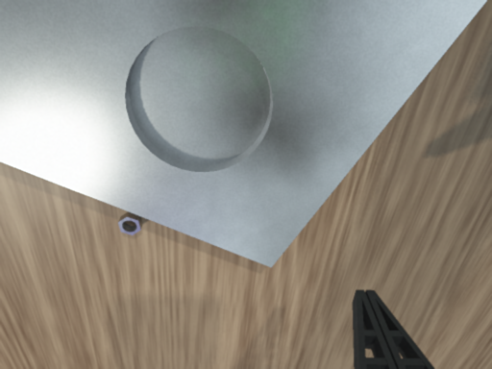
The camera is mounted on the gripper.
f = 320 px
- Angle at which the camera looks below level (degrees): 60
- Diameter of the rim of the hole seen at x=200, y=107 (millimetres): 54
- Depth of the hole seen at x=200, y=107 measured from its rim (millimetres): 6
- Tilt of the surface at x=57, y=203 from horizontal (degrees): 0
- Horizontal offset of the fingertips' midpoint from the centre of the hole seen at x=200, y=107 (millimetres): 75
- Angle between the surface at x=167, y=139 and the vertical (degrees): 90
